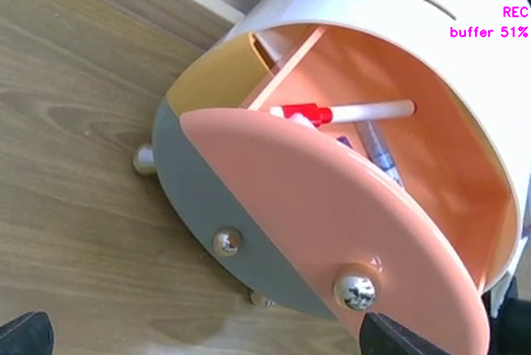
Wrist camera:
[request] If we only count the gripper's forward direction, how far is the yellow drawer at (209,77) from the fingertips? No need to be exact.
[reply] Along where the gripper points, the separation between its tips and the yellow drawer at (209,77) is 0.20 m.
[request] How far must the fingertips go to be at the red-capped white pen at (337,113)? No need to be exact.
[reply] The distance from the fingertips to the red-capped white pen at (337,113) is 0.19 m.
